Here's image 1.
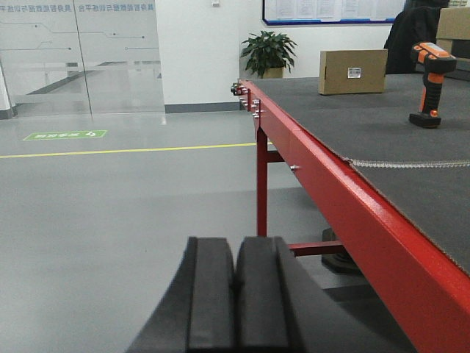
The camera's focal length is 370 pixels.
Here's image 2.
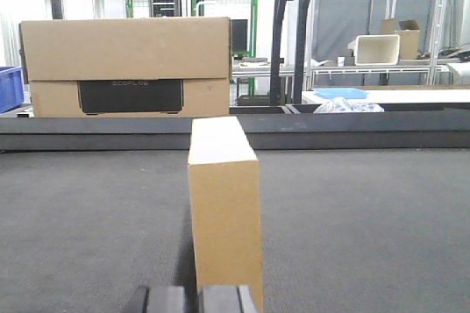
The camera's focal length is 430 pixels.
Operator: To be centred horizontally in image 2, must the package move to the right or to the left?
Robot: Right.
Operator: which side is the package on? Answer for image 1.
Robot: Right.
